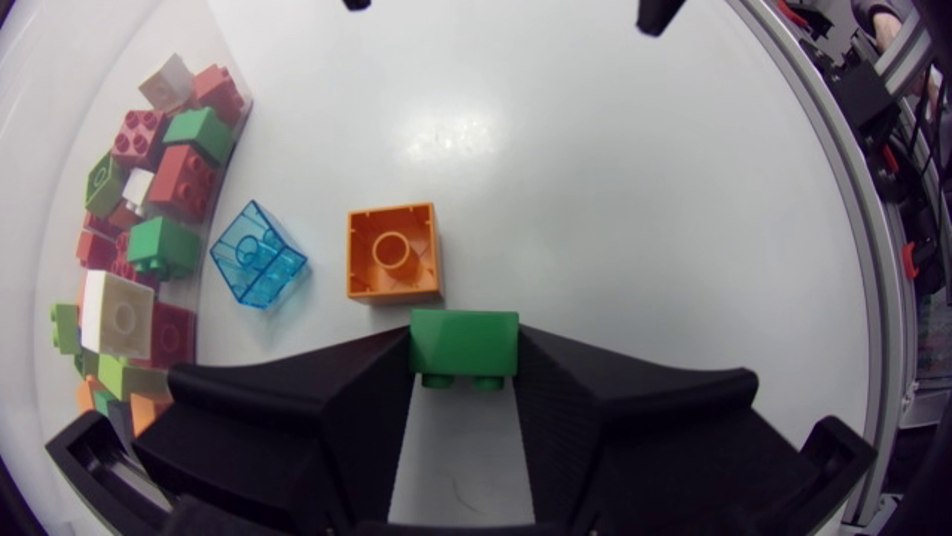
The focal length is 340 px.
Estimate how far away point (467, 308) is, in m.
0.128
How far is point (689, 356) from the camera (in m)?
0.115
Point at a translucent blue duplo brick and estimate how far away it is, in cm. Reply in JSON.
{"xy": [256, 256], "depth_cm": 11.8}
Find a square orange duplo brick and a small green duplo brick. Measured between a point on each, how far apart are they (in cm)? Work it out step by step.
Square orange duplo brick: pixel (396, 255), depth ≈ 12.0 cm
Small green duplo brick: pixel (464, 341), depth ≈ 9.5 cm
Gap in the image plane ≈ 3.5 cm
Depth gap = 12.0 - 9.5 = 2.5 cm
Straight-line distance = sqrt(gap in the image plane^2 + depth gap^2) = sqrt(3.5^2 + 2.5^2) = 4.3 cm
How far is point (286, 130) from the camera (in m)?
0.162
